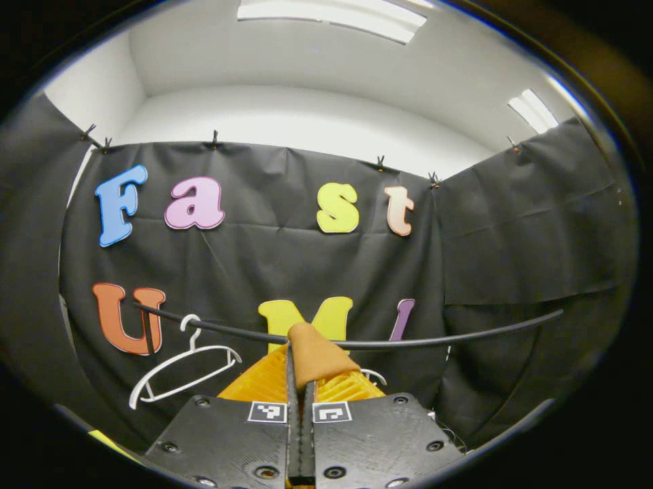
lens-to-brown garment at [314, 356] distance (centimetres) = 11
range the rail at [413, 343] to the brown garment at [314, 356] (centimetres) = 20
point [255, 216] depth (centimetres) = 72
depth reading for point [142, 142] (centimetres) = 57
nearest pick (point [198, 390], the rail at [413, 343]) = rail at [413, 343]
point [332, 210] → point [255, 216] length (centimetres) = 29
